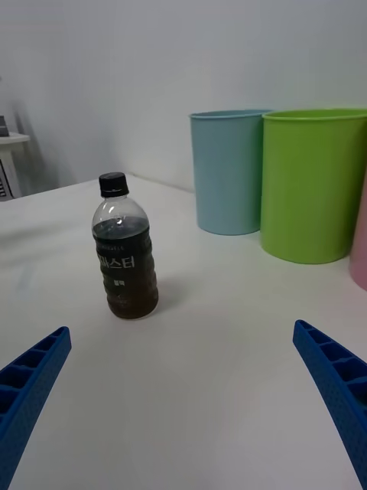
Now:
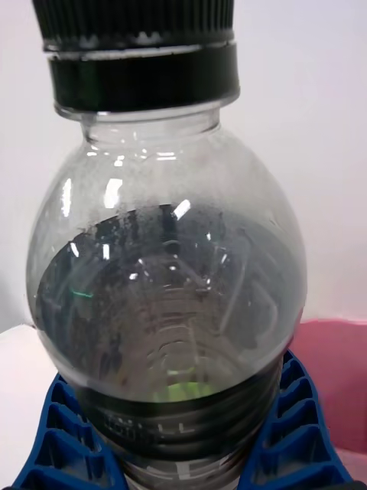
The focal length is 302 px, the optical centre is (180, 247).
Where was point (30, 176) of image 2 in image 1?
[175, 7]
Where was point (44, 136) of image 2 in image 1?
out of view
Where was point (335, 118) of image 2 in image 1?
out of view
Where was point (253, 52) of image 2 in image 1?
out of view
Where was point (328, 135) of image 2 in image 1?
out of view
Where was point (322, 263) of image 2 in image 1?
out of view
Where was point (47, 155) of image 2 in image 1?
out of view
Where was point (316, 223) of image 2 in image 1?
out of view
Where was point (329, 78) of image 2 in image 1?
out of view
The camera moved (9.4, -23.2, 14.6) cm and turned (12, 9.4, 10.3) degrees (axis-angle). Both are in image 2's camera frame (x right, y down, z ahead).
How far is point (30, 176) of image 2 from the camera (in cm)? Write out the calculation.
Match in image 1: (175, 7)
Lens distortion: too large to triangulate
Estimated depth ≈ 62.0 cm
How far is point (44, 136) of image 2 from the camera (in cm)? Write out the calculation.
Match in image 1: out of view, so can't triangulate
Estimated depth ≈ 54.6 cm
